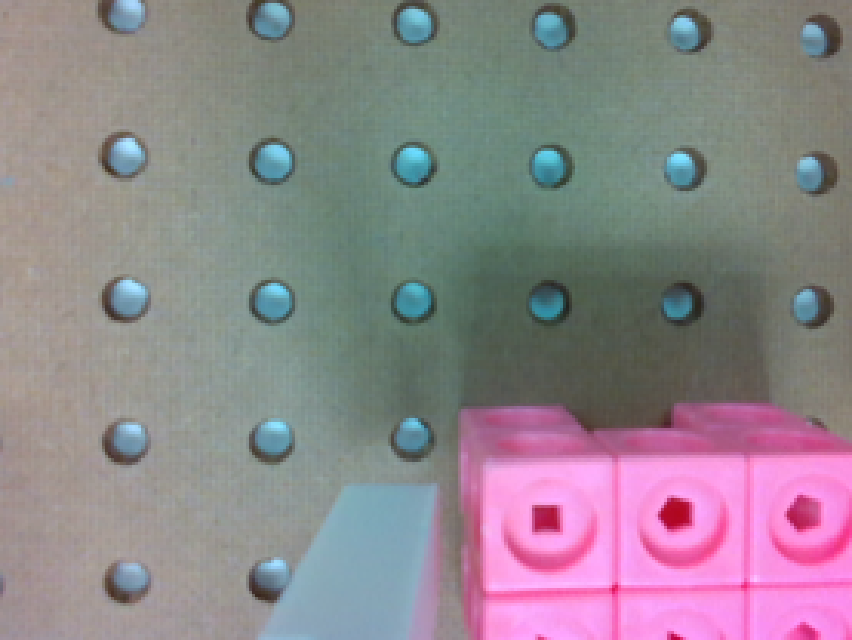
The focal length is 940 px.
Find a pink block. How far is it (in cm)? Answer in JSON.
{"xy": [684, 524], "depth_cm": 14.3}
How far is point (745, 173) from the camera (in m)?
0.179
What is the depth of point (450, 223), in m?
0.174
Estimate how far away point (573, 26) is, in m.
0.175
